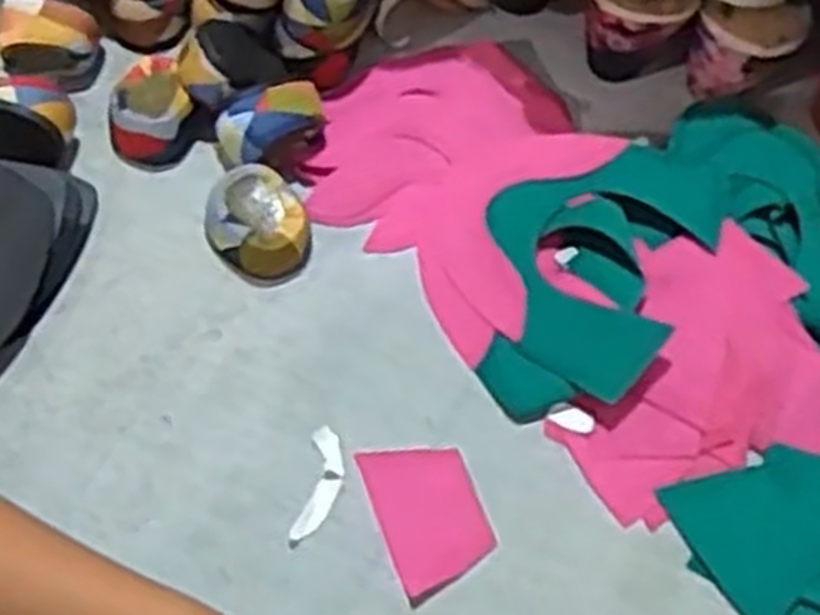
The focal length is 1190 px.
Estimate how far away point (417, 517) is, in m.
0.608
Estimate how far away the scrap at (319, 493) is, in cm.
61.6
